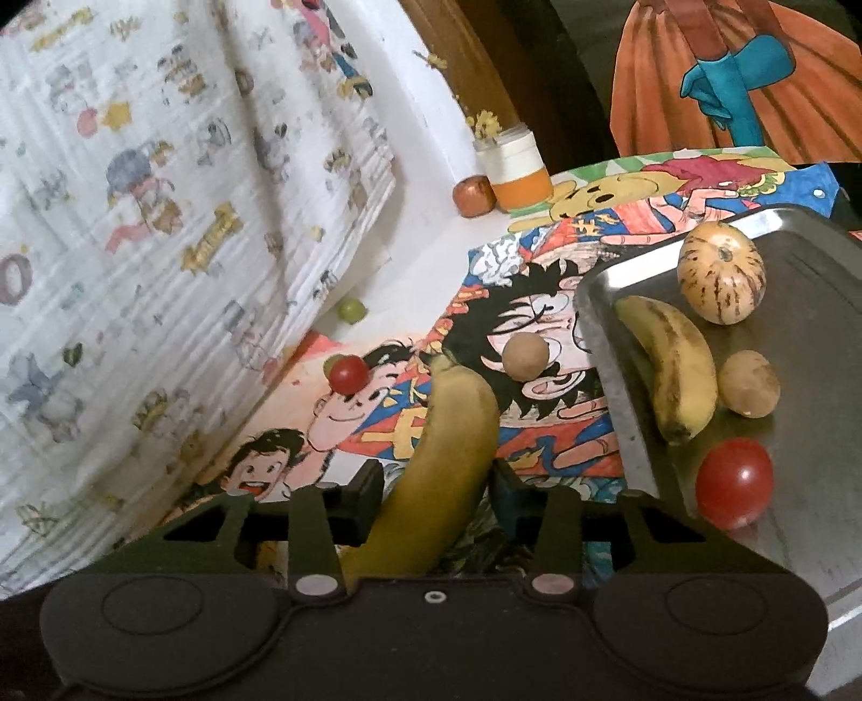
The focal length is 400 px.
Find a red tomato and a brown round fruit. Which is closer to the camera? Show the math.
Red tomato: at (734, 483), depth ≈ 9.8 cm
Brown round fruit: at (526, 354), depth ≈ 21.6 cm
Comparison: 9.8 < 21.6
Closer to the camera: red tomato
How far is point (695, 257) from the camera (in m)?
0.163
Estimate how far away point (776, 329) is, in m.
0.153
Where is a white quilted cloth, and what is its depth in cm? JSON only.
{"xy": [162, 216], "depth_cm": 24.0}
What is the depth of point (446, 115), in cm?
53.3
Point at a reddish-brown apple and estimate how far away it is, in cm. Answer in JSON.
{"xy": [474, 194], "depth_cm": 52.8}
